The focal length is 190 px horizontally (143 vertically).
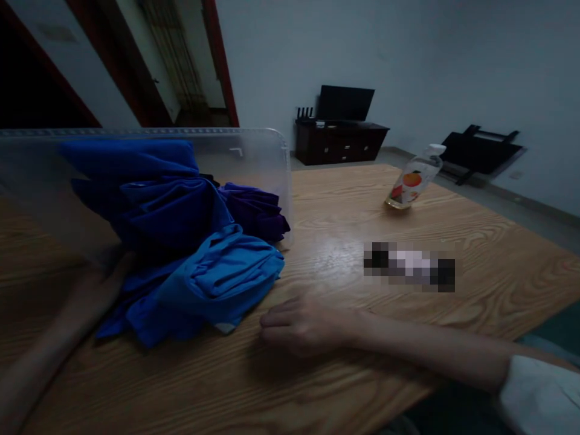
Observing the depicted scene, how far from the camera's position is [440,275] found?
0.334m

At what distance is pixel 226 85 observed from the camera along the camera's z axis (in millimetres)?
1976

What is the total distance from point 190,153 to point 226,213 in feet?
0.431

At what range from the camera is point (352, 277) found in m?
0.357

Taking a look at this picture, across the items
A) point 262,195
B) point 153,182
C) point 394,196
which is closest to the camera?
point 153,182

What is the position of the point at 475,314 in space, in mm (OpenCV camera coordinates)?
(324, 226, 294)

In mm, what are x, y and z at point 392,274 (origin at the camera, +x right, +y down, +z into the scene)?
(210, 154, 360)

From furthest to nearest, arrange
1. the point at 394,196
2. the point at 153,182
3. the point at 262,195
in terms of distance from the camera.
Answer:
the point at 394,196 > the point at 262,195 > the point at 153,182

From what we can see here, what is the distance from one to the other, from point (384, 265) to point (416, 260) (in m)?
0.061

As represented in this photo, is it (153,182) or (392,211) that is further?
(392,211)

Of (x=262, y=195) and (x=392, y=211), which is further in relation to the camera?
(x=392, y=211)

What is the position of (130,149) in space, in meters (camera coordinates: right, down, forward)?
(-0.202, -0.115, 0.258)

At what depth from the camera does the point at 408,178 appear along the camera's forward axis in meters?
0.466

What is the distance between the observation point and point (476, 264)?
373 mm

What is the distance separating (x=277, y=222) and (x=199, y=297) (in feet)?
0.623

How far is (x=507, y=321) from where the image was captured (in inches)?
11.29

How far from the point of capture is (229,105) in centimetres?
210.6

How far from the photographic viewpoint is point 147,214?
27.0 cm

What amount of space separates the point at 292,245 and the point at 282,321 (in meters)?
0.211

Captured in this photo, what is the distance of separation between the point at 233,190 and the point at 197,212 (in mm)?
90

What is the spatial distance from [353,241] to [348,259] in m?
0.068

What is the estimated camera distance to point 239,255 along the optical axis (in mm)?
295
